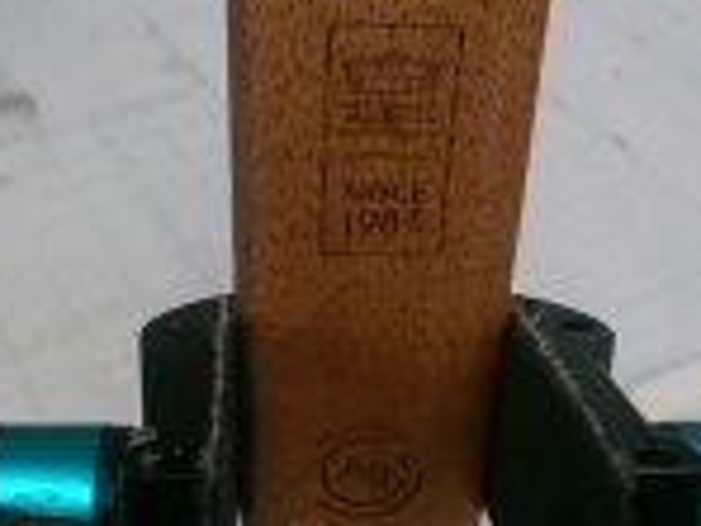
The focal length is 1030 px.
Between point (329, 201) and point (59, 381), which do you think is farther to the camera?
point (59, 381)

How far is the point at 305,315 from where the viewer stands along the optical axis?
0.295 ft

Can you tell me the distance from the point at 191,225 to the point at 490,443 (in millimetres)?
300

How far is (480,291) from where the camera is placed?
3.63 inches

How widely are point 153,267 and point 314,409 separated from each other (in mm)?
281

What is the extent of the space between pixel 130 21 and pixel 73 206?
0.490ft

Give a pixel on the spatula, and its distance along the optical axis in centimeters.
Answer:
[395,319], 9.1 centimeters

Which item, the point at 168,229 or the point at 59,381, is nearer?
the point at 59,381

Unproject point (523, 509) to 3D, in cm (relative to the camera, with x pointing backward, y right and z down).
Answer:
(-8.5, 1.4, 2.0)

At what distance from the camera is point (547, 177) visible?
411 millimetres

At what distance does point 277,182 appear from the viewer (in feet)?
0.29

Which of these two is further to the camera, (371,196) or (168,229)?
(168,229)

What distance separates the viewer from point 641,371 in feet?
1.08

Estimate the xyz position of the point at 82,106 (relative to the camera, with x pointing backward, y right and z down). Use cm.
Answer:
(-44.3, -11.6, -6.7)

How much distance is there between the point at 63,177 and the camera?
40.4 centimetres

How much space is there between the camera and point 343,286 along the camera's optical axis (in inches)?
3.56

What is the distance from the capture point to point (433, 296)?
9.2 centimetres
